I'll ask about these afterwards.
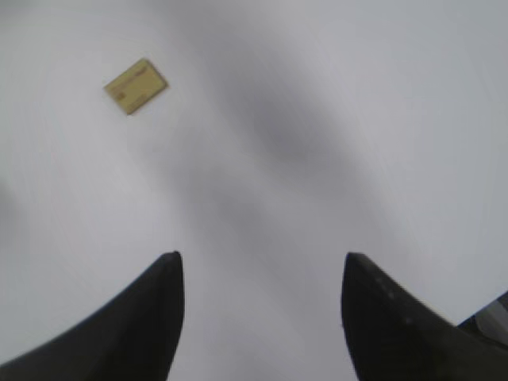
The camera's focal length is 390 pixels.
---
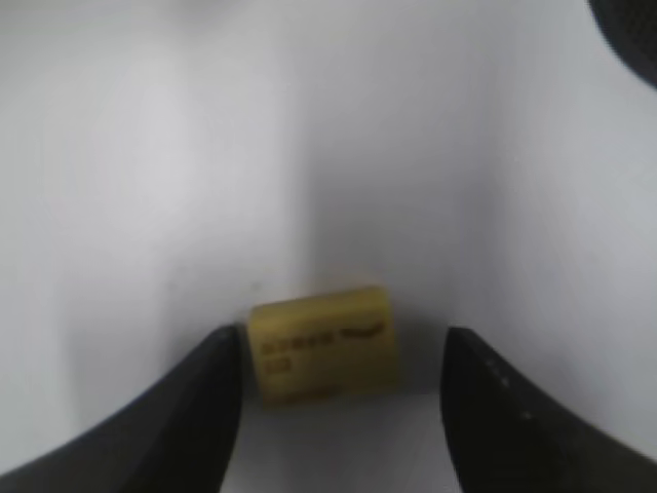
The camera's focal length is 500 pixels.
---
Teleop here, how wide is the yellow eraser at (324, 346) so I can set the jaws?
Around 2.3 cm across.
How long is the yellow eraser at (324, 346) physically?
Somewhere around 3.3 cm.
